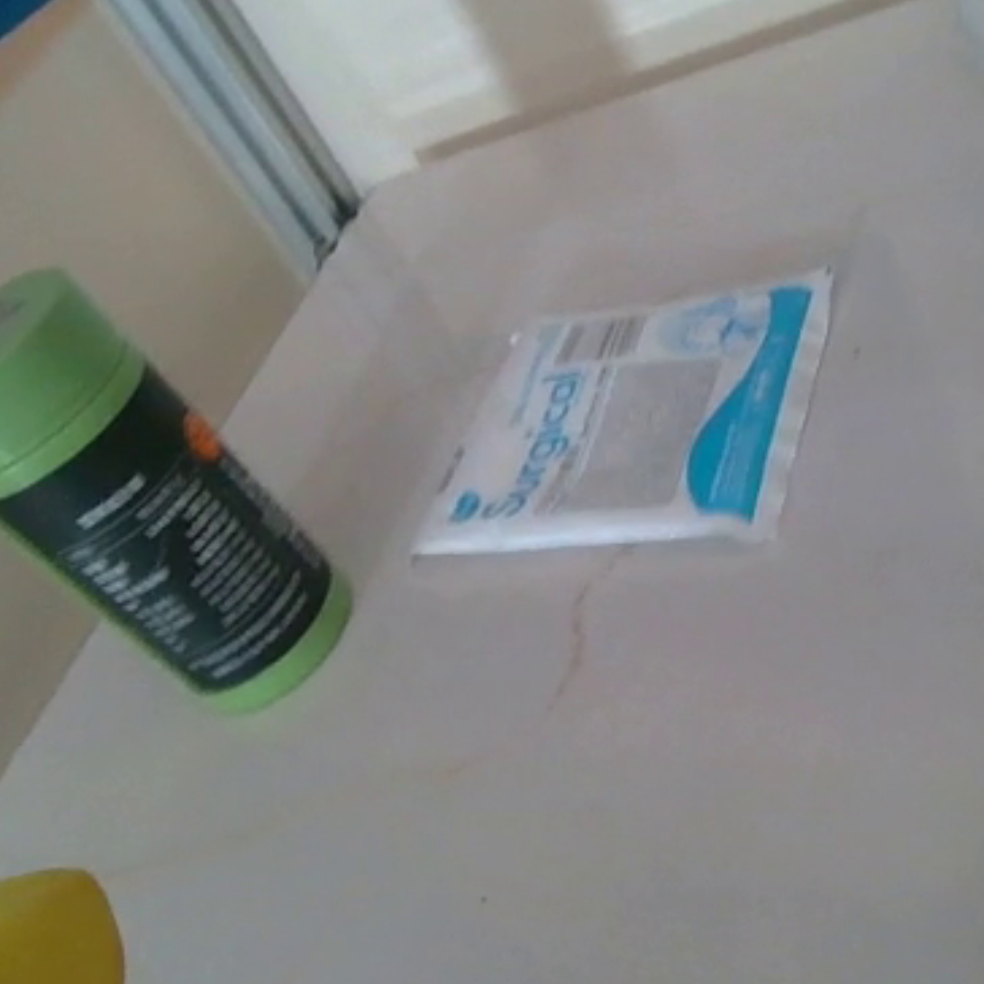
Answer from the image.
Q1. The green-capped bottle — how far ahead of the fingertips along the approach axis? Roughly is fine.
A1. Approx. 138 millimetres.

Q2. tcp to the flat blue-and-white packet along the approach axis, how far
Roughly is fine.
A2. Approx. 195 millimetres.

Q3. Need to know: does aligning with the green-capped bottle require a leftward move of the jaws? Write 1 for yes and 0 for no.
A3. 1

